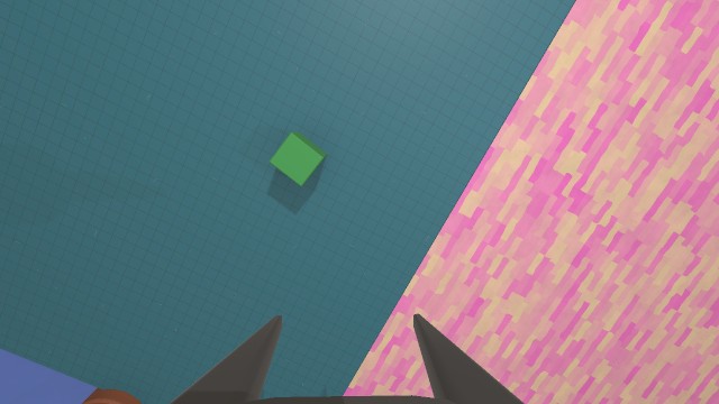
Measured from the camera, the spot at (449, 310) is 118.9 cm away.
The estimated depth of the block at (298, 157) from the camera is 34.7 cm.
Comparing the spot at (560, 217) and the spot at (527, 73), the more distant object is the spot at (560, 217).
